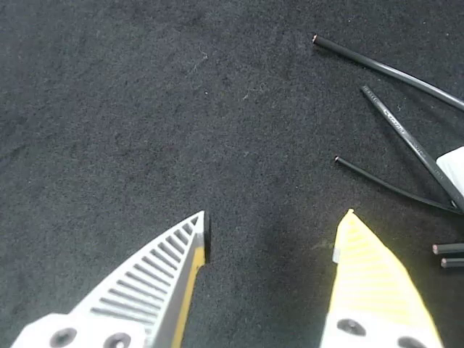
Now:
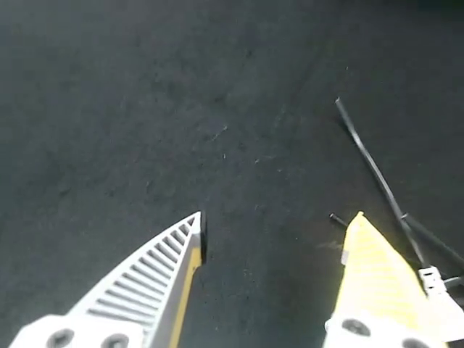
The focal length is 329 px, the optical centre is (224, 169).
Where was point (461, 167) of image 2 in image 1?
out of view
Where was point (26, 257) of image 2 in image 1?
out of view
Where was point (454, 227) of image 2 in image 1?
out of view
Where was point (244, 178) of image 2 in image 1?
[232, 120]
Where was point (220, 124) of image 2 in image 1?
[198, 54]
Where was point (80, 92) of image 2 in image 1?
[22, 26]
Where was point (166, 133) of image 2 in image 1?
[132, 70]
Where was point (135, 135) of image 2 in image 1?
[95, 76]
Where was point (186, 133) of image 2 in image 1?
[157, 68]
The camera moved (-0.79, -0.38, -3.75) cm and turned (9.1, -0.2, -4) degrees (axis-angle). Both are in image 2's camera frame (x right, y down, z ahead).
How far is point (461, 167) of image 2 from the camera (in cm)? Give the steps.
Same point in image 1: out of view, so can't triangulate
Depth by eye ≈ 22.5 cm
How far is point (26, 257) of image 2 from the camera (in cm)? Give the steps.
Same point in image 1: out of view, so can't triangulate
Depth by eye ≈ 20.7 cm
